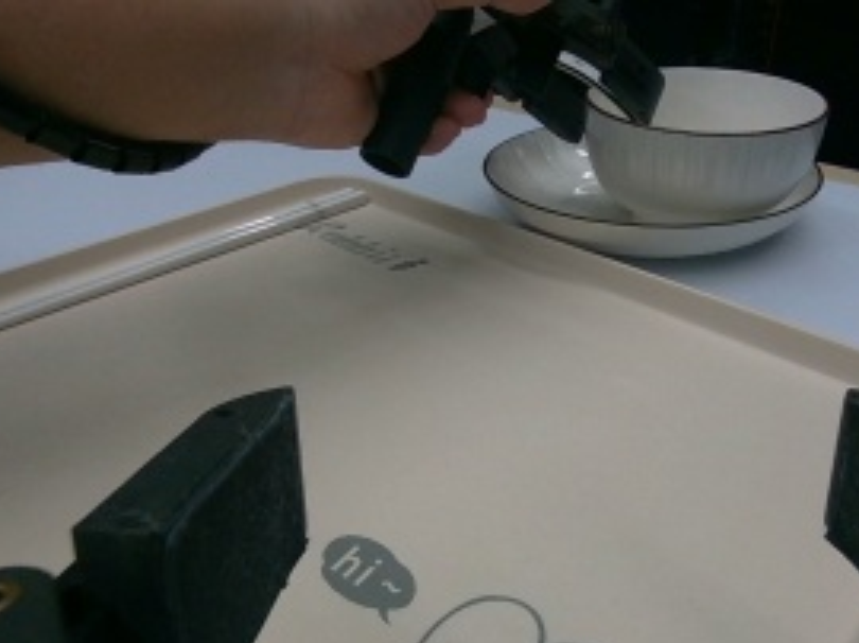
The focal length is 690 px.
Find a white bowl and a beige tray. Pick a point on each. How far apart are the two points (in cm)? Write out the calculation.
White bowl: pixel (714, 163), depth ≈ 30.5 cm
Beige tray: pixel (571, 421), depth ≈ 24.5 cm
Difference in the image plane ≈ 13.0 cm
Depth difference = 30.5 − 24.5 = 6.0 cm
Distance = √(difference in the image plane² + depth difference²) = √(13.0² + 6.0²) = 14.3 cm
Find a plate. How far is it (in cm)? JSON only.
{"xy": [539, 170], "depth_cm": 43.6}
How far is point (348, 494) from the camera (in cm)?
21.7
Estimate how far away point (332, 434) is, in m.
0.24
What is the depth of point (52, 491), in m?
0.22
